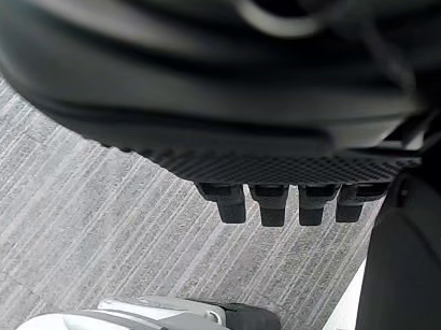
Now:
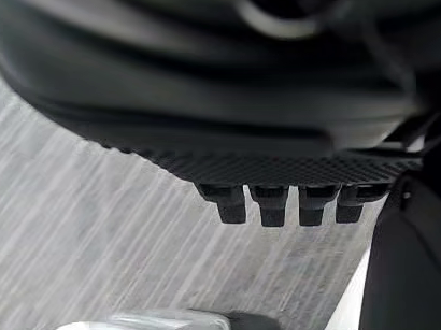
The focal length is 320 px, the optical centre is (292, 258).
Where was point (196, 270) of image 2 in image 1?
[198, 260]
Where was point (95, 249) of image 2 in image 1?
[98, 234]
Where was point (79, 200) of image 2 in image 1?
[85, 184]
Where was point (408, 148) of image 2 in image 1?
on the gripper
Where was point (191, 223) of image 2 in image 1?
[196, 211]
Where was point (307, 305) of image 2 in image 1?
[307, 301]
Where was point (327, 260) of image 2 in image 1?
[330, 257]
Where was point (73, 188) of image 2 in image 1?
[81, 172]
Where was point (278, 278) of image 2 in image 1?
[279, 273]
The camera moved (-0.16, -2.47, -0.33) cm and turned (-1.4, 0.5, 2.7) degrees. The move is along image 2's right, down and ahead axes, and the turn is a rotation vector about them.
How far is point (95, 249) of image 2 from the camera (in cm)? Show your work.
Match in image 1: (98, 234)
Lens distortion: small
Without the rotation = (98, 234) rotated by (1.4, -0.5, -2.7) degrees = (93, 235)
Parallax in y = 235 − 249 = -14 px
Pixels from centre = 235 − 258 = -23 px
Depth = (focal length × move down − pixels from centre × move ahead) ÷ parallax = (320 × (-2.47) − (-23) × (-0.33)) ÷ (-14) = (-790.4 − 7.59) ÷ (-14) = -797.99 ÷ (-14) = 57.0 cm
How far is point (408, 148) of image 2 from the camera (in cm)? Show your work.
Match in image 1: it moves with the camera, so can't triangulate
Depth ≈ 6.0 cm
